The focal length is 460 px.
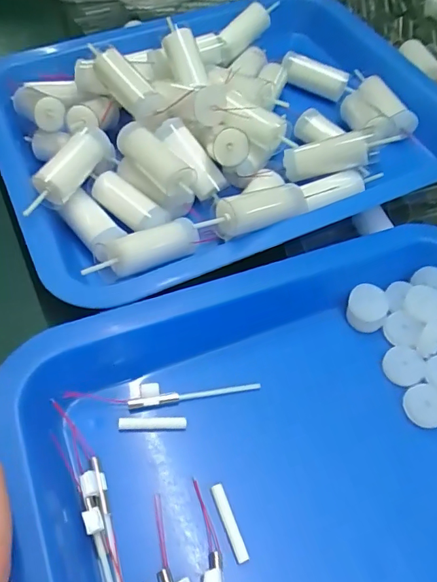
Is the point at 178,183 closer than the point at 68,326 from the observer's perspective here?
No

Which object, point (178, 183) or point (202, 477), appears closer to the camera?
point (202, 477)

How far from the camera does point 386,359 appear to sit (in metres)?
0.241

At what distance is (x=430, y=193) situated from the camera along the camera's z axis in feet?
1.039

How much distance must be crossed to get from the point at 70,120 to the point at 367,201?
0.178 meters

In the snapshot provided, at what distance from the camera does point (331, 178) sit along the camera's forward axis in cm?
27.9

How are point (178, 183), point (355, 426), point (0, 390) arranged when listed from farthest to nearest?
point (178, 183)
point (355, 426)
point (0, 390)

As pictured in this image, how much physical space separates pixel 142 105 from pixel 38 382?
0.165 m

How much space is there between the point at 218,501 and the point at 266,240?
0.127m

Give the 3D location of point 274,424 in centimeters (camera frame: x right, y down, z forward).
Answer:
(2.7, 6.4, 22.0)

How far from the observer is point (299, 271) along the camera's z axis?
0.238 m

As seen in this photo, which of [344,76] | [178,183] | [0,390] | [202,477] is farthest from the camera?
[344,76]

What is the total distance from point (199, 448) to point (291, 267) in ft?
0.331

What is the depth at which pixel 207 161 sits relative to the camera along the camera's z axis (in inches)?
10.96

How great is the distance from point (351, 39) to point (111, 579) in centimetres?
40.5

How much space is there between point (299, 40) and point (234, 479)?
14.12 inches

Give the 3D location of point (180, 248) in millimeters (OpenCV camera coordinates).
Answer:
(-20, -22, 238)

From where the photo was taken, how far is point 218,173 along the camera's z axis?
0.931ft

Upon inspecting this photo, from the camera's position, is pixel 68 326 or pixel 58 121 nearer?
pixel 68 326

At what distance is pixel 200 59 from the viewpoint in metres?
0.319

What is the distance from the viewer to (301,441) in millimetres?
218

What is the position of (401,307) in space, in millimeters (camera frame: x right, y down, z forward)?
(102, 9, 257)

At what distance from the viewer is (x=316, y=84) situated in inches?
13.35
